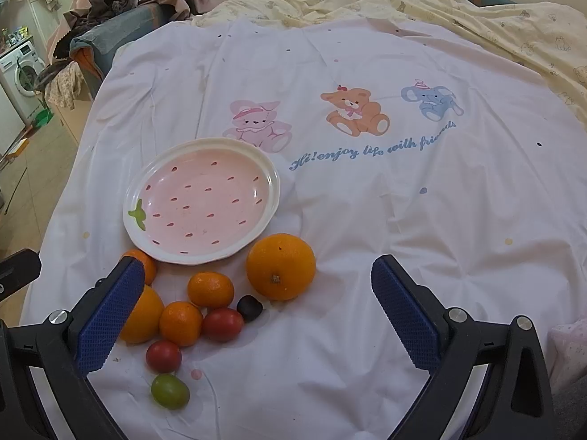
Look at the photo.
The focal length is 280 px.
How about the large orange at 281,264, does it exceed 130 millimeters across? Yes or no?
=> no
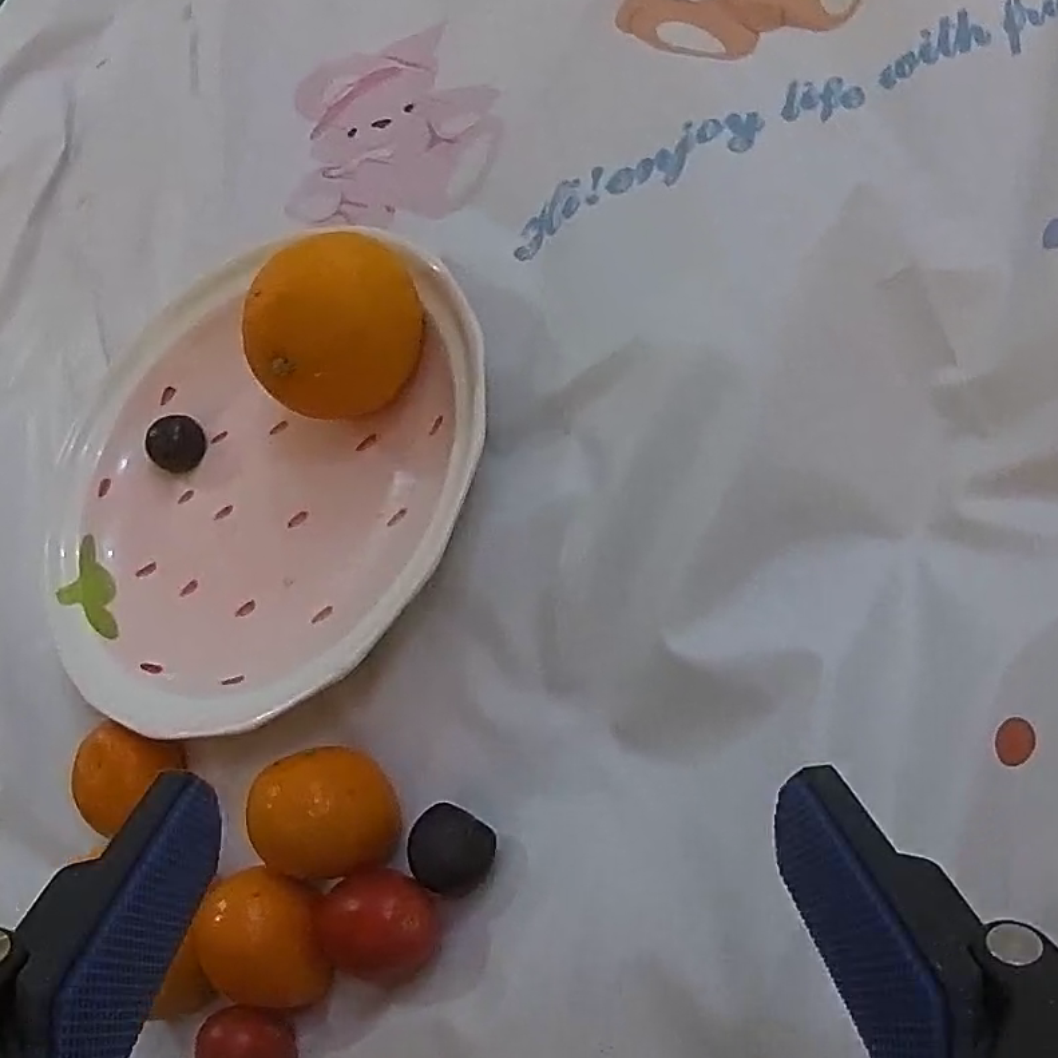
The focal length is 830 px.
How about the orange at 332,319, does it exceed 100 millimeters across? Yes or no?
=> no
